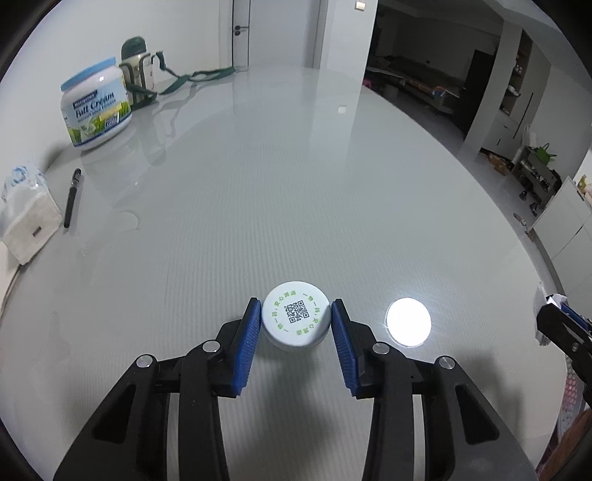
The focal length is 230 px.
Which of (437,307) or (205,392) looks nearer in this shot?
(205,392)

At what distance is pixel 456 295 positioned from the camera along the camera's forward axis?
14.8 cm

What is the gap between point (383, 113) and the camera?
38.0 cm

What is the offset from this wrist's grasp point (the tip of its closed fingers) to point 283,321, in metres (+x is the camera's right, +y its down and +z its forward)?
(-0.006, 0.002, -0.021)

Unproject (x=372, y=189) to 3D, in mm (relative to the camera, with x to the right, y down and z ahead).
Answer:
(76, -58, 214)

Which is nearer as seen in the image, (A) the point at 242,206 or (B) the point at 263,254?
(B) the point at 263,254

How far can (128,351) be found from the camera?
0.104 m

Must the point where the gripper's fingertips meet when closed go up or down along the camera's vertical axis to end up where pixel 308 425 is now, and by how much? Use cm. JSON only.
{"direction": "down", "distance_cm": 6.1}

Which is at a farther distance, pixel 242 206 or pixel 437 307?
pixel 242 206

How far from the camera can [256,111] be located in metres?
0.319

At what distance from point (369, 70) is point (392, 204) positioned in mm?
4754

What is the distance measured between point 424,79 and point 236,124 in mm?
5418

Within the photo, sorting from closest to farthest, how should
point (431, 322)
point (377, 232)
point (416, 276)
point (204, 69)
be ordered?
1. point (431, 322)
2. point (416, 276)
3. point (377, 232)
4. point (204, 69)

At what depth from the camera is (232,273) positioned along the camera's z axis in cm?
14.6

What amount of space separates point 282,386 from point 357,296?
7.4 cm

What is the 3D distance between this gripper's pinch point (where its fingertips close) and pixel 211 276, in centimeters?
6.0

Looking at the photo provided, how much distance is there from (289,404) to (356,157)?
9.99 inches

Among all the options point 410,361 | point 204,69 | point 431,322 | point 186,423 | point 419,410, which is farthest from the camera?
point 204,69

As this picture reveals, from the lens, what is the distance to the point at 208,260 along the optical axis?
150 mm

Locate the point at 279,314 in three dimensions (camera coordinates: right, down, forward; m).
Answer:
(-0.008, 0.034, 0.111)

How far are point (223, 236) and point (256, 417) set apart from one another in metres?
0.125

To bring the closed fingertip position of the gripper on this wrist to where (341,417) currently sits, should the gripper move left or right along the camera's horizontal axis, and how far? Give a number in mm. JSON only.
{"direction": "right", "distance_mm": 25}

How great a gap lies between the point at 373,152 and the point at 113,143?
417mm

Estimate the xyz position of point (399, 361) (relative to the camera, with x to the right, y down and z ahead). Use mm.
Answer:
(36, 39, 66)

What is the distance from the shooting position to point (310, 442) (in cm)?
8.8

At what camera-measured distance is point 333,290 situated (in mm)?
145

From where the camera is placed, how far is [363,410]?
3.93 inches
